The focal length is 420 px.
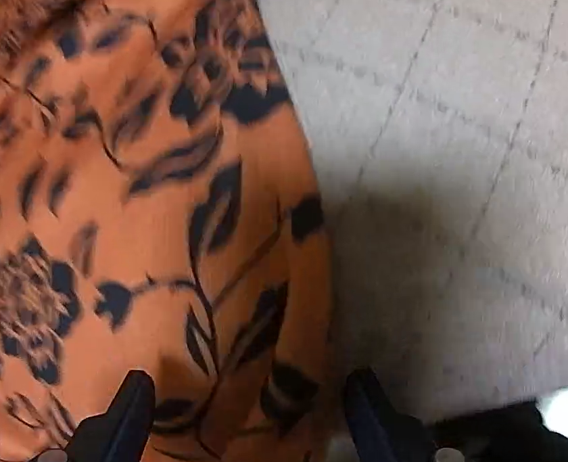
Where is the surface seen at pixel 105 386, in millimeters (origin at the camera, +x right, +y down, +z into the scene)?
(-63, 55, 132)

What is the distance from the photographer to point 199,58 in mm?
141

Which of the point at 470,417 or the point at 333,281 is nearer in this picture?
the point at 470,417

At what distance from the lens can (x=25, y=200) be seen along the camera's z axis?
172 mm

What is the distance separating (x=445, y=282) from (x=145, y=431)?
0.085m

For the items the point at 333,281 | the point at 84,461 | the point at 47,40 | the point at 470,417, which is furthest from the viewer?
the point at 47,40

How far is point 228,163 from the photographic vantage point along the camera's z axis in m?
0.126

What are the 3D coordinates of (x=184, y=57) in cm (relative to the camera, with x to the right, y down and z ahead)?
(-3.6, -6.6, 14.4)

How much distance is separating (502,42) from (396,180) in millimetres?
52

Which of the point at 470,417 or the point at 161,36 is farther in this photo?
the point at 161,36

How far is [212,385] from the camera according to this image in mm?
117

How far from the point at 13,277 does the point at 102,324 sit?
72 millimetres

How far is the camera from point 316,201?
0.382ft

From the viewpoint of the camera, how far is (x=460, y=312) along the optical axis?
9.5 centimetres

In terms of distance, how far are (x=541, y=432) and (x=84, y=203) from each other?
0.171 meters

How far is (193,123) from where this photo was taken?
0.135 meters

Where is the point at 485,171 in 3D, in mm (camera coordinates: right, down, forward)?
(51, -16, 95)

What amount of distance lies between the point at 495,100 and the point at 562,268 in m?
0.045

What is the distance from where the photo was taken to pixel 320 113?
0.120m

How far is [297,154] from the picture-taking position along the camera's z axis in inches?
4.75

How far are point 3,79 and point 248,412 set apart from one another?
9.76 inches

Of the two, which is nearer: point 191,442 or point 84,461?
point 84,461

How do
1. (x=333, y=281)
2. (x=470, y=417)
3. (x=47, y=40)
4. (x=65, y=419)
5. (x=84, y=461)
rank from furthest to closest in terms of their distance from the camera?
(x=47, y=40) > (x=65, y=419) > (x=333, y=281) > (x=470, y=417) > (x=84, y=461)
